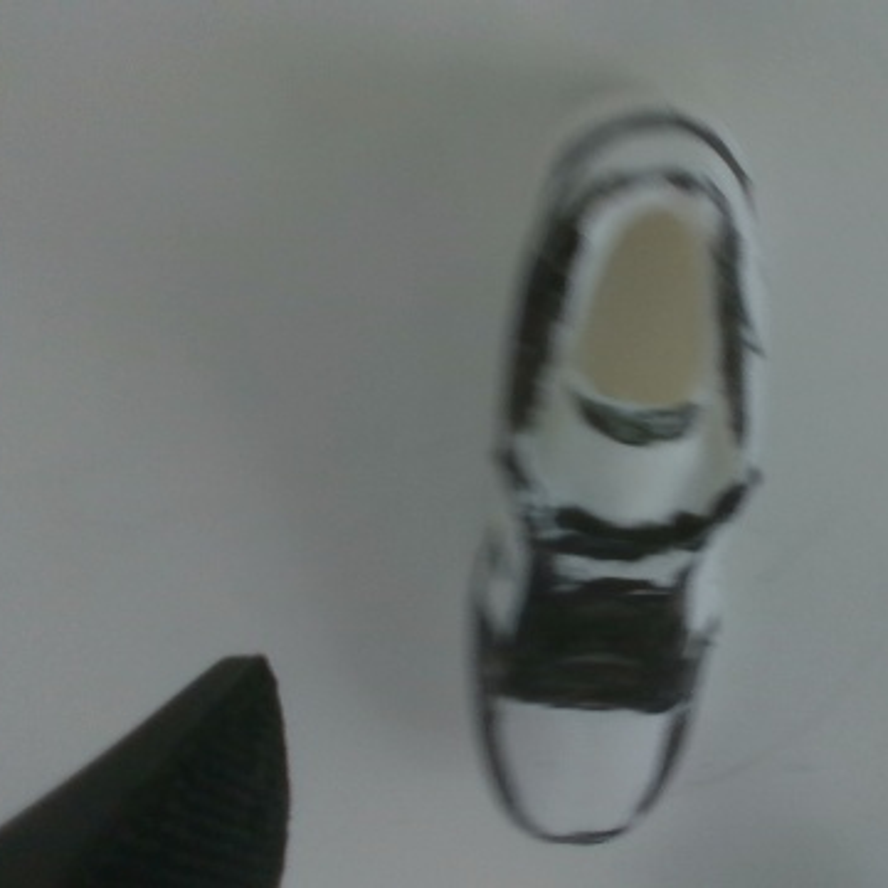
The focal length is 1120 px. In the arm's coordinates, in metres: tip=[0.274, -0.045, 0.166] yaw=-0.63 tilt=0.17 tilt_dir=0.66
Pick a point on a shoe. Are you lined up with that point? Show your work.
Shoe: at (625, 442)
Going straight down, the gripper lands at: (591, 499)
Gap right in the image: about 0.008 m
Gap up in the image: about 0.012 m
Image right, in the arm's axes = (cos(yaw), sin(yaw)) = (cos(-0.63), sin(-0.63)) = (0.808, -0.589)
Image up, in the arm's axes = (-sin(yaw), cos(yaw)) = (0.589, 0.808)
Move = gap right * image right + gap up * image up = 0.008 * (0.808, -0.589) + 0.012 * (0.589, 0.808) = (0.014, 0.005) m
New position = tip + move = (0.274, -0.045) + (0.014, 0.005) = (0.288, -0.040) m
Length of the move = sqrt(0.014^2 + 0.005^2) = 0.015 m
Lined up (within 0.02 m)? 0.015 < 0.02, so yes
